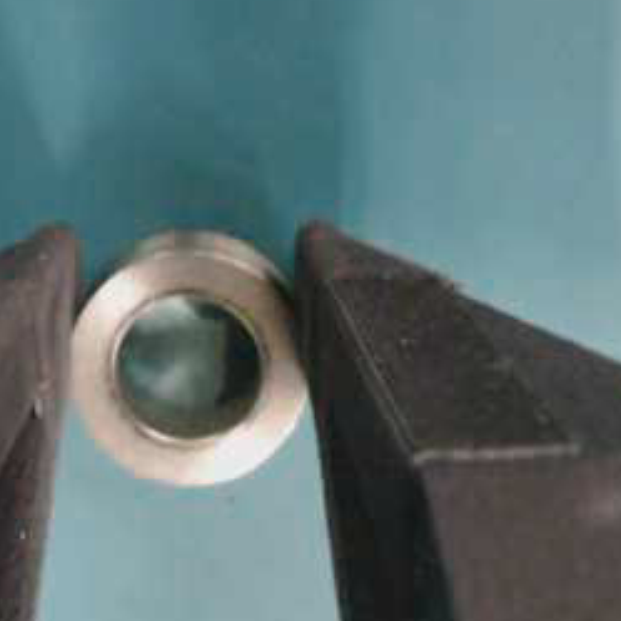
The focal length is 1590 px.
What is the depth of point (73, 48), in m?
0.159
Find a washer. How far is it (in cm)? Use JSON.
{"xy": [185, 362], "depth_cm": 15.8}
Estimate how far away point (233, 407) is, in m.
0.157
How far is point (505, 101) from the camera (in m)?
0.160
